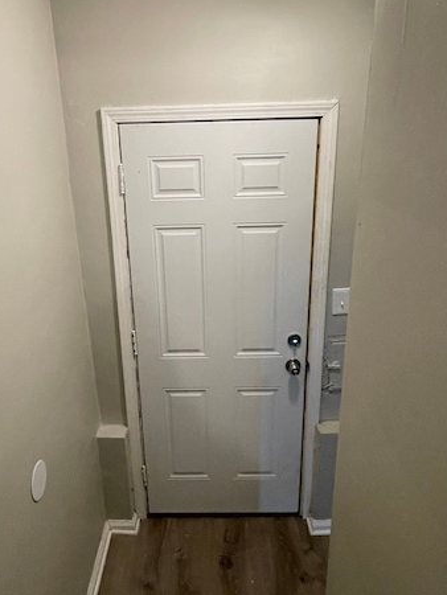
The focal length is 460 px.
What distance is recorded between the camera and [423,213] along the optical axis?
73 cm

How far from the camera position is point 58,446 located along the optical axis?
174 centimetres

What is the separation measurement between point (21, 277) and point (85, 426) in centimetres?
93

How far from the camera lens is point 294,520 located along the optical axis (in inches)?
102

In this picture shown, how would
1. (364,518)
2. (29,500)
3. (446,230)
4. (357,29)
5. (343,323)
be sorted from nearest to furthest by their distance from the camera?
(446,230) < (364,518) < (29,500) < (357,29) < (343,323)

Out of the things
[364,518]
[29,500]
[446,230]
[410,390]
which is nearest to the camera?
[446,230]

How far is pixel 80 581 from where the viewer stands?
202 cm

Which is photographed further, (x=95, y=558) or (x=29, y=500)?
(x=95, y=558)

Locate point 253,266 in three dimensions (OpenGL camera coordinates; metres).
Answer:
(0.13, 0.15, -2.09)

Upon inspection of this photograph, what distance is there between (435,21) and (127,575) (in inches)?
98.2

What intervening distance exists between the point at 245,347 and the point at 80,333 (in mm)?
765

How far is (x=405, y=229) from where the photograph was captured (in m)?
0.80

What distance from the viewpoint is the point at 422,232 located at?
0.74 metres

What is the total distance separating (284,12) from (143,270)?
46.9 inches

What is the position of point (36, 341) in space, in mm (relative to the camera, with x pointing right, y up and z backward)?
(-623, -143, -1522)

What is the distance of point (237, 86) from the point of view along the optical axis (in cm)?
181

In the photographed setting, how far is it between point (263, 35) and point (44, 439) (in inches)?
66.7

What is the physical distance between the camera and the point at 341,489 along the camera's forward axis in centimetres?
121

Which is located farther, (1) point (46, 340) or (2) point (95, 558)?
(2) point (95, 558)

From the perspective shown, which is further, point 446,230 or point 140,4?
point 140,4

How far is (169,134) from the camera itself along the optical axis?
187 centimetres

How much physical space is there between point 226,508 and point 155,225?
158cm

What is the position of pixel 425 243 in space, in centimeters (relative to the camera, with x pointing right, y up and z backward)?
(31, 9, -73)
